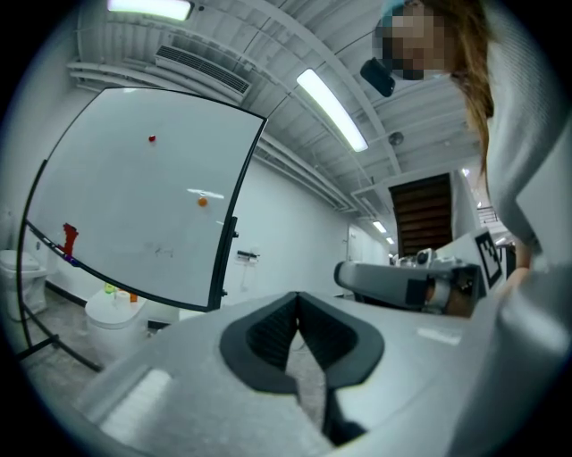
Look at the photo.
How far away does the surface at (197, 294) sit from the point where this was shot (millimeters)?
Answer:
343 millimeters
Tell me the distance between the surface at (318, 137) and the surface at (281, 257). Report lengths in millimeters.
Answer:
1817 millimeters
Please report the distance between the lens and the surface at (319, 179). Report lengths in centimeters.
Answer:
229.6 centimeters
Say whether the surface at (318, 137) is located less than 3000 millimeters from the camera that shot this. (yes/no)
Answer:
Yes
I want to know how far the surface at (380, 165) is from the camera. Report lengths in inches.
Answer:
74.7 inches
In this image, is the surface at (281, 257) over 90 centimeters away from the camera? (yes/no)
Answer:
Yes
